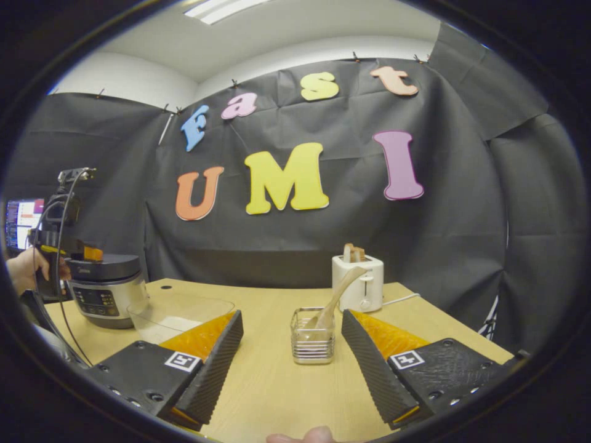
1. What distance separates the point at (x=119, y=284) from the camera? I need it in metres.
Around 0.312 metres.
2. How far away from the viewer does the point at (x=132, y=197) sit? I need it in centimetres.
Close to 100.0 centimetres.
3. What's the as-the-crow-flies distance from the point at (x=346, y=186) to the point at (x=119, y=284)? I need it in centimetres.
About 80.9 centimetres apart.
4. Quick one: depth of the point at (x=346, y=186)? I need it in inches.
About 29.5 inches.
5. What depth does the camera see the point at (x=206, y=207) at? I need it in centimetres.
95.6 centimetres, roughly.
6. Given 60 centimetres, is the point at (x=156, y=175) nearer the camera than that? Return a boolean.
false
